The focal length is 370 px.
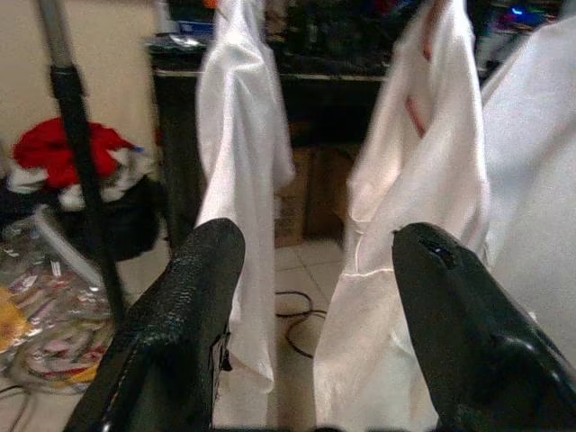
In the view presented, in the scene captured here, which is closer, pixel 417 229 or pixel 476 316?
pixel 476 316

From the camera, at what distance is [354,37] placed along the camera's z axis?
1043mm

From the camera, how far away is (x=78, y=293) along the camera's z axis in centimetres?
93.9

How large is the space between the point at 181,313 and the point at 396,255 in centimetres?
6.3

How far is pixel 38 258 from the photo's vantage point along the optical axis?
997mm

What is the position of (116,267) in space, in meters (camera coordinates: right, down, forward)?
(-0.265, 0.079, 0.553)

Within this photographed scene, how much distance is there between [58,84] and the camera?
1.292ft

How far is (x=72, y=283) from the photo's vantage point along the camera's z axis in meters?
0.964

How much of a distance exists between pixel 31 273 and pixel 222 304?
1157 millimetres

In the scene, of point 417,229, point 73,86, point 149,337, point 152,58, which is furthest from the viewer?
point 152,58

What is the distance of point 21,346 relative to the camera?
0.866m

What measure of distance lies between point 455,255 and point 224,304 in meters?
0.051

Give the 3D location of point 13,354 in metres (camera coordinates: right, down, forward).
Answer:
(-0.658, 0.327, 0.863)

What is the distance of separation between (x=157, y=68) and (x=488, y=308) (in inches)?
33.60

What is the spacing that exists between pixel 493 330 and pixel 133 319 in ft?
0.196

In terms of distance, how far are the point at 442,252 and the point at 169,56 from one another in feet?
3.005

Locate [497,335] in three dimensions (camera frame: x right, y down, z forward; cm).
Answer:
(3.4, 2.0, 6.0)

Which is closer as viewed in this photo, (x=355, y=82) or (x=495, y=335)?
(x=495, y=335)

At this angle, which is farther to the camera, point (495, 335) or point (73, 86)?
point (73, 86)

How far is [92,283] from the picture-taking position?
900 millimetres

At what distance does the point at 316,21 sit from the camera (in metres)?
1.047

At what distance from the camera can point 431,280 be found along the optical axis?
78 millimetres

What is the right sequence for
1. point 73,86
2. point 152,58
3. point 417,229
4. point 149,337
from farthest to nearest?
1. point 152,58
2. point 73,86
3. point 417,229
4. point 149,337
